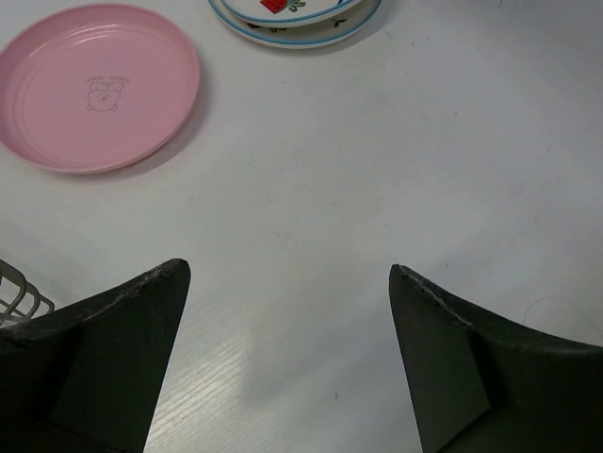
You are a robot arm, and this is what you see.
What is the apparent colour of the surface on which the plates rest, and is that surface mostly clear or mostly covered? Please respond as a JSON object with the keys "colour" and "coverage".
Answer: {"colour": "white", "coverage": "mostly clear"}
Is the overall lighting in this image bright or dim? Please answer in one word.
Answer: Dim
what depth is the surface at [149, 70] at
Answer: 0.378 metres
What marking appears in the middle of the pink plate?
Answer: A small line-drawn cartoon animal face
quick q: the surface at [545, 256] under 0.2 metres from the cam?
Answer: no
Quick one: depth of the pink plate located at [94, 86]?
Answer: 0.371 metres
